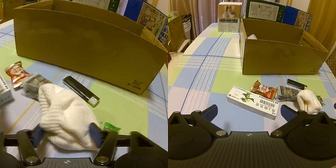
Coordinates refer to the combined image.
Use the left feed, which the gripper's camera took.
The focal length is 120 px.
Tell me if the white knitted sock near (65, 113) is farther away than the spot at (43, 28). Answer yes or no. no
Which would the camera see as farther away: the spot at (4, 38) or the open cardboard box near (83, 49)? The spot at (4, 38) sits farther back.
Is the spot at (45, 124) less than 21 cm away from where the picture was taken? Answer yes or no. yes
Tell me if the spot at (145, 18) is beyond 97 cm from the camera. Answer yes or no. no
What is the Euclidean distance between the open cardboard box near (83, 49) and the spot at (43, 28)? Somewhere around 9.2 cm.
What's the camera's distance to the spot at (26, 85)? The spot at (26, 85) sits about 18.6 cm away.
